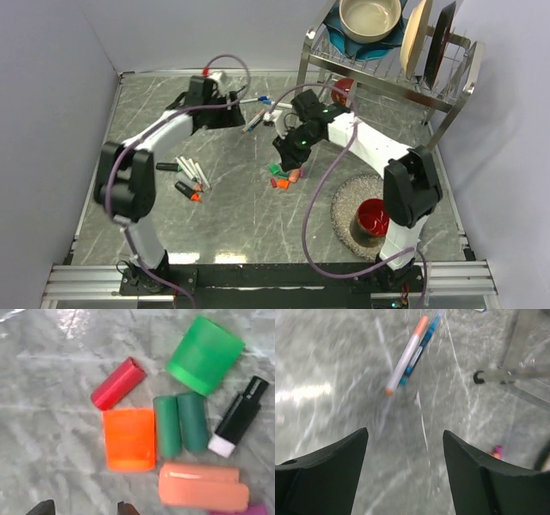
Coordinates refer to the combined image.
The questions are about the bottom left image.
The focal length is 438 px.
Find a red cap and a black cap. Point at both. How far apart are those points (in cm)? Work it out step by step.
Red cap: pixel (118, 383), depth ≈ 22.4 cm
Black cap: pixel (241, 409), depth ≈ 20.8 cm
Offset in the image plane ≈ 6.0 cm
Depth offset = 22.4 − 20.8 = 1.6 cm
Total distance = √(offset in the image plane² + depth offset²) = √(6.0² + 1.6²) = 6.2 cm
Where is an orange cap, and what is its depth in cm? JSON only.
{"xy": [130, 440], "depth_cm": 22.8}
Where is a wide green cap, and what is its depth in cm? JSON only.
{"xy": [204, 355], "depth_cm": 20.4}
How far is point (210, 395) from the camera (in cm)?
22.2
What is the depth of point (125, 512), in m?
0.132
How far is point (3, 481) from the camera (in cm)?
27.1
